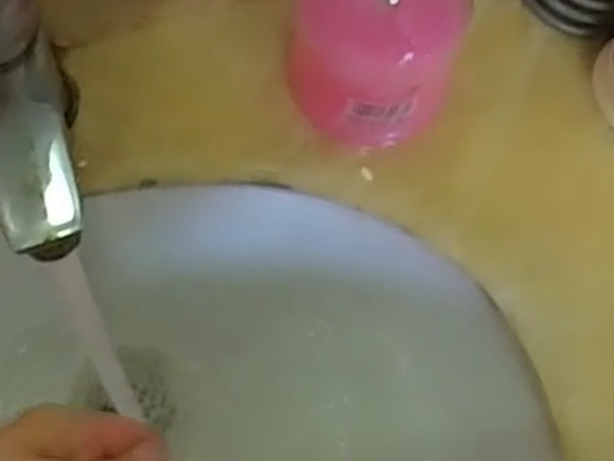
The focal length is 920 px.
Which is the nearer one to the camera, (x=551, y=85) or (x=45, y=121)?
(x=45, y=121)

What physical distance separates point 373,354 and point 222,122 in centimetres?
16.3

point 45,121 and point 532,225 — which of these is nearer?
point 45,121

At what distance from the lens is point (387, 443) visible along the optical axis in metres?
0.535

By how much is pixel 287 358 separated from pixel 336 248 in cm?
7.2

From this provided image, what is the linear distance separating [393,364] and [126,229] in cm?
17.6

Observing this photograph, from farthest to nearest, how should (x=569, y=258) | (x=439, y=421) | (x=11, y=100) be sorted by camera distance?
(x=439, y=421)
(x=569, y=258)
(x=11, y=100)

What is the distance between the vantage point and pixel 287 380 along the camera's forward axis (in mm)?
544

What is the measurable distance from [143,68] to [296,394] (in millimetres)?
208

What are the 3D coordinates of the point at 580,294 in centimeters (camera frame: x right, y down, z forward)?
(14.0, 3.3, 47.0)

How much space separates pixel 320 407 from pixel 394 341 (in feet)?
0.193

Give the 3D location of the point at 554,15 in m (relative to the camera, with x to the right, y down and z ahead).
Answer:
(0.139, -0.121, 0.512)

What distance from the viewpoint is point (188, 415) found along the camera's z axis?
21.49 inches

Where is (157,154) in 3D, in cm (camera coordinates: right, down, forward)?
(-7.9, -4.0, 48.2)

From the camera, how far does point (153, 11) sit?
0.495 meters

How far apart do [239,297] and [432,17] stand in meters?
0.211

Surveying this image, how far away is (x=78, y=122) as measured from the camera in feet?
1.580

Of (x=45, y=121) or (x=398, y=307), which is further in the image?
(x=398, y=307)

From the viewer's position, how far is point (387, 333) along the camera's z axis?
0.537m

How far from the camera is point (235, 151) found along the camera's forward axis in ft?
1.589

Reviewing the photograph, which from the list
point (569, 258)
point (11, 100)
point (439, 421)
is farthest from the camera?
point (439, 421)

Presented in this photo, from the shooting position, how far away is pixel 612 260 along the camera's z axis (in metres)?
0.476

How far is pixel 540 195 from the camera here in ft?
1.592
